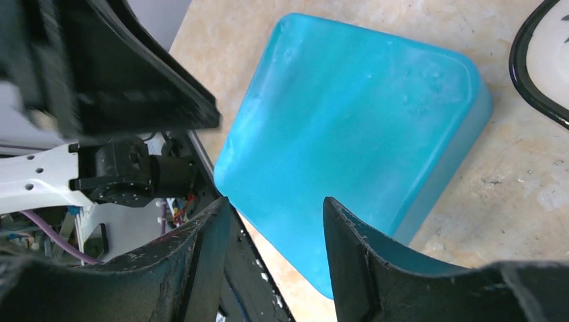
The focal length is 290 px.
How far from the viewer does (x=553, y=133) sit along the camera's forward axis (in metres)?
0.18

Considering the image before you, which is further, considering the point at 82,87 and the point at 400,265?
the point at 82,87

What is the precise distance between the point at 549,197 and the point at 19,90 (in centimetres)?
30.9

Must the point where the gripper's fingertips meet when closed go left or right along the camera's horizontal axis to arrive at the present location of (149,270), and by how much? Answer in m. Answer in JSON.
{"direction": "left", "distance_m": 0.025}

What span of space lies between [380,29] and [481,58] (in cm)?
9.1

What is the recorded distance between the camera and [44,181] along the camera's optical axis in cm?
31.3

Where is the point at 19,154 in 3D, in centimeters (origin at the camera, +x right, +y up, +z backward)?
(-55.5, 1.7, -59.9)

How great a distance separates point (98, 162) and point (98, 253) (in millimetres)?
428

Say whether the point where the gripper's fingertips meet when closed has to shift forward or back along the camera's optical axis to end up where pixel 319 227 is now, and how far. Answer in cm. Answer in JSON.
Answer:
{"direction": "forward", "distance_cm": 6.9}

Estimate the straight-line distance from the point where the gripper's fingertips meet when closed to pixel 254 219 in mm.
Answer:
117

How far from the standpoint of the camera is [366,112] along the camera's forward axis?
200mm

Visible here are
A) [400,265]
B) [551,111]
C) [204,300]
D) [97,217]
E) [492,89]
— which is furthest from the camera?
[97,217]

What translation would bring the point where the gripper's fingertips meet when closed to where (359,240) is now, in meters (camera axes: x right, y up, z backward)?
(0.027, -0.004, 0.059)

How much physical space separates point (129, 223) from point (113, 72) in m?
0.53

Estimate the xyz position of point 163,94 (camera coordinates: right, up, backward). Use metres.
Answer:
(-0.072, 0.040, -0.171)

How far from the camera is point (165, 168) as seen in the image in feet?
1.31

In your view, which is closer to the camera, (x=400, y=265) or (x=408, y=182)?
(x=400, y=265)

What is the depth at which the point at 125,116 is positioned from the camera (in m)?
0.17

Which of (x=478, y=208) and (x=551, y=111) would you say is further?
(x=478, y=208)

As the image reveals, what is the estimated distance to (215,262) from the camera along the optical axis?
111 mm

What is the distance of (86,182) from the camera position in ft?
1.06

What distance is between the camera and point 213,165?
0.43 meters

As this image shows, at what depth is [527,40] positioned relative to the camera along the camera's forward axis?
0.598ft

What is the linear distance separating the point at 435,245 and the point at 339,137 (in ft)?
0.37

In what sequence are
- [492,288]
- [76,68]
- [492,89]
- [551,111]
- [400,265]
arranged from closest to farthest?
1. [492,288]
2. [400,265]
3. [76,68]
4. [551,111]
5. [492,89]

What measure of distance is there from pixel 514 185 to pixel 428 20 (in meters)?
0.14

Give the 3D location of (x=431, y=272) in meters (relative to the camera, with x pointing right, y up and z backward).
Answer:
(0.031, -0.023, -0.061)
